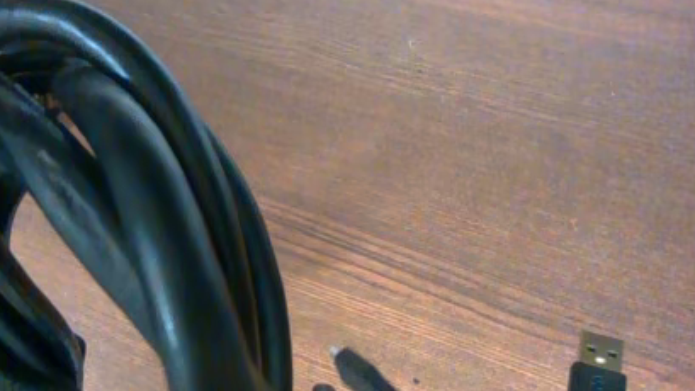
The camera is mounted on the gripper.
From where the picture was taken, the spot at <264, 165> is about 45 centimeters away.
From the lens, the spot at <349, 277> is about 41 centimeters away.
Of the spot at <497, 371> and the spot at <592, 11>, the more remote from the camera is the spot at <592, 11>.
The distance separating the spot at <264, 165> and the spot at <673, 199> is roughly 31 centimeters.
From the viewpoint of this photo, the spot at <673, 199> is 44 centimeters away.
The spot at <366, 33> lies at roughly 51 centimeters from the camera.
